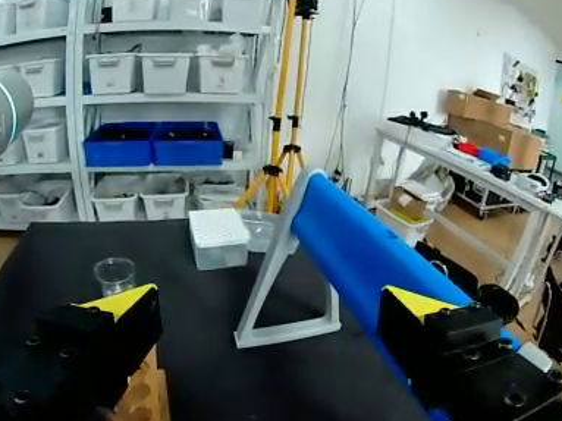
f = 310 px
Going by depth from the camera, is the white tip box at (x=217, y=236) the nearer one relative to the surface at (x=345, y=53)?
yes
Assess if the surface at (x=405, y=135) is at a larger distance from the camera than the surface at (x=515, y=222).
no
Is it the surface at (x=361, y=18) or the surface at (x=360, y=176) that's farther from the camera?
the surface at (x=360, y=176)
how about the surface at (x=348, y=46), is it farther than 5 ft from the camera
yes
